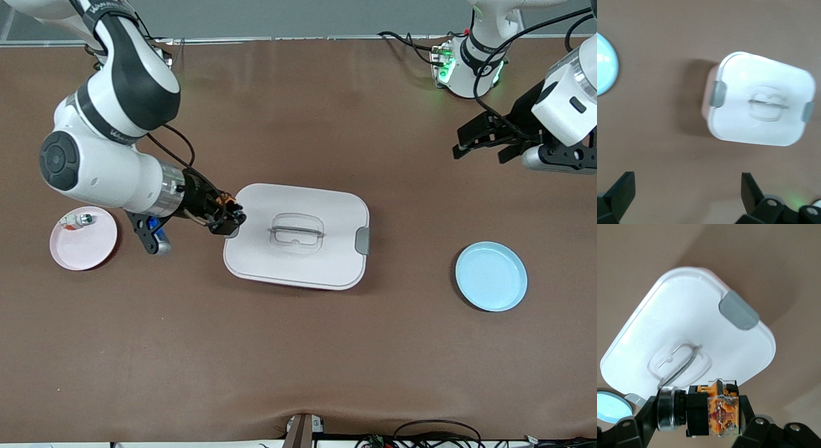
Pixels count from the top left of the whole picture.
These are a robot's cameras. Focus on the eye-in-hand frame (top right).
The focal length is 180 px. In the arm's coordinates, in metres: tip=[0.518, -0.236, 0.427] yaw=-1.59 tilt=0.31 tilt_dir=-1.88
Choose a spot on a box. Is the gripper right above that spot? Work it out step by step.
Box: pixel (760, 100)
Spot straight below the gripper: (655, 111)
Error right in the image ≈ 0.276 m
Error up in the image ≈ 0.036 m
Image right, in the arm's axes = (cos(yaw), sin(yaw)) = (cos(-1.59), sin(-1.59)) = (-0.019, -1.000)
Image up, in the arm's axes = (-sin(yaw), cos(yaw)) = (1.000, -0.019)
Move = error right × image right + error up × image up = 0.276 × (-0.019, -1.000) + 0.036 × (1.000, -0.019) = (0.031, -0.277) m
Goal = tip + move = (0.518, -0.236) + (0.031, -0.277) = (0.549, -0.513) m
Length of the move = √(0.031² + (-0.277)²) = 0.279 m
Lined up (within 0.02 m)? 0.279 ≥ 0.02, so no
